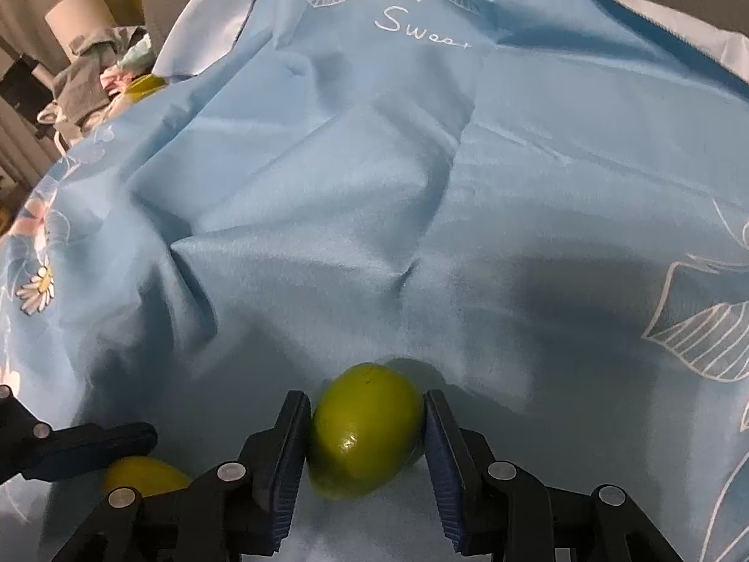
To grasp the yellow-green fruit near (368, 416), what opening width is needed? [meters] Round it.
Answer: 0.03 m
